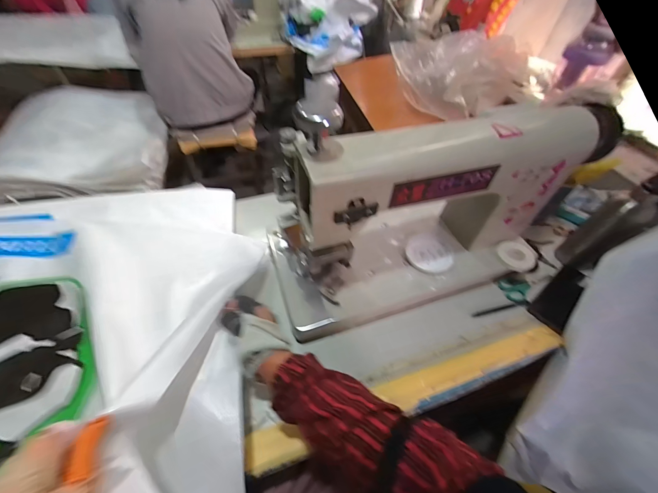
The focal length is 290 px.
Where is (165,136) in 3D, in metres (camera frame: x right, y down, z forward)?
(-0.762, -0.515, 1.360)

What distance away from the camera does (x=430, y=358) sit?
0.504 meters

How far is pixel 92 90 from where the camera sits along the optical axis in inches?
53.77

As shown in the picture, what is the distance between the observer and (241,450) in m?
0.332

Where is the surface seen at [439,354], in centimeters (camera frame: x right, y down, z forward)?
(19.4, 19.0, 51.2)

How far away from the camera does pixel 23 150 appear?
41.00 inches

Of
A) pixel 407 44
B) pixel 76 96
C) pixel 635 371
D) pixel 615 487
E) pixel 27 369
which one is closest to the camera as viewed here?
pixel 27 369

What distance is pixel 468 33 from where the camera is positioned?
38.61 inches

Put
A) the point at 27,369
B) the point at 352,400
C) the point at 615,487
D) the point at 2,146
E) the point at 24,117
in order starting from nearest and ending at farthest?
the point at 352,400 < the point at 27,369 < the point at 615,487 < the point at 2,146 < the point at 24,117

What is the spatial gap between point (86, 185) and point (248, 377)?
1.064 metres

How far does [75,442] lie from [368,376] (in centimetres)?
36.7

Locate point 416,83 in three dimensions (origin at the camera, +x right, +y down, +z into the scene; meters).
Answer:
(0.280, -0.522, 0.934)

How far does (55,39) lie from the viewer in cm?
140.5

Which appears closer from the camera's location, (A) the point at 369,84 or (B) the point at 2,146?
(B) the point at 2,146

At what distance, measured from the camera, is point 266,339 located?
0.402 meters

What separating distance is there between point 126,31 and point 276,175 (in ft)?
4.130

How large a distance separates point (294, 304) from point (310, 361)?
6.31 inches

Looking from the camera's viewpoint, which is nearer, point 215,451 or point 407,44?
point 215,451

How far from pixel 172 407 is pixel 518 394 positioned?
0.678 metres

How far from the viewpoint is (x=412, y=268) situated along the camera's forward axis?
544mm

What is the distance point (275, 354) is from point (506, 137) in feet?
1.379

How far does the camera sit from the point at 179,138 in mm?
1294

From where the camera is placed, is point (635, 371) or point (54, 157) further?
point (54, 157)
